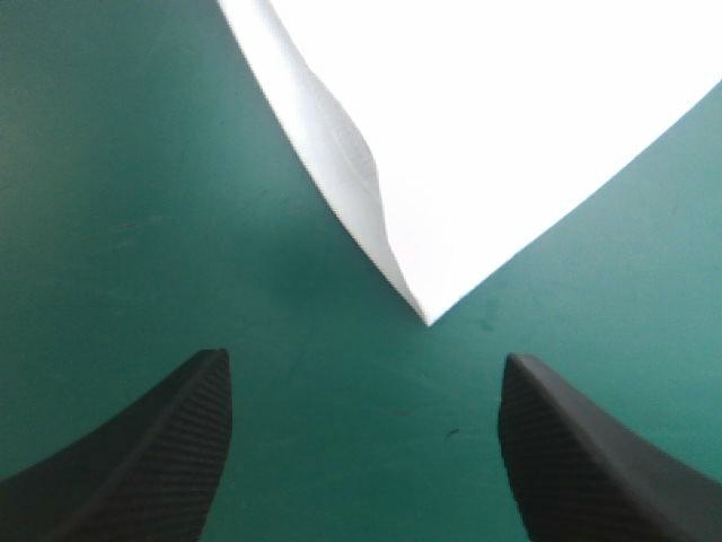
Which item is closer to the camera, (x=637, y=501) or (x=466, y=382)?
(x=637, y=501)

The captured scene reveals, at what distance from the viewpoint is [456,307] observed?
0.617 ft

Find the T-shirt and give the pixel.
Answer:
[508, 136]

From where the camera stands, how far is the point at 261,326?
0.189 meters

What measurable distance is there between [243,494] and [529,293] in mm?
123

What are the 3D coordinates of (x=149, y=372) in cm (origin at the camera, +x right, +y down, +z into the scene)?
(-7.2, 4.4, 19.2)

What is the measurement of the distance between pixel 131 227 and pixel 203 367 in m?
0.094

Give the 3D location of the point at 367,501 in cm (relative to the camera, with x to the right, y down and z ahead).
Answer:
(0.3, 9.2, 20.0)

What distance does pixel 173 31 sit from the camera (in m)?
0.173

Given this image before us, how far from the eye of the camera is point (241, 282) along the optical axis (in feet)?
0.612

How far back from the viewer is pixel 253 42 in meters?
0.169

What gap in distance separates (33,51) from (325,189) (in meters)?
0.100

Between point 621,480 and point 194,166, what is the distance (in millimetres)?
148

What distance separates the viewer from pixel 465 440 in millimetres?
196

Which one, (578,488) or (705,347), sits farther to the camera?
(705,347)

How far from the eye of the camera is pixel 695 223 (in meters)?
0.182

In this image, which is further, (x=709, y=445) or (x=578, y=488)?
(x=709, y=445)

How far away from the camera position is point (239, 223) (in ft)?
0.600
